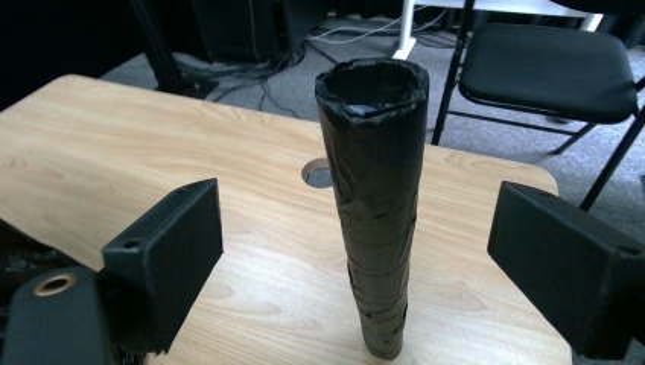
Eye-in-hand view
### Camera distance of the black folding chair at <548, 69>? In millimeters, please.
808 mm

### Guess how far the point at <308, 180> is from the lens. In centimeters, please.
39.4 cm

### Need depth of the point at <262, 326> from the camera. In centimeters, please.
28.3 cm

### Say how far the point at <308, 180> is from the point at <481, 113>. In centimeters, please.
123.1 cm

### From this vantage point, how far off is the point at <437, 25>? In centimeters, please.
190.4 cm

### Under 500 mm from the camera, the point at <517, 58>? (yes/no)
No

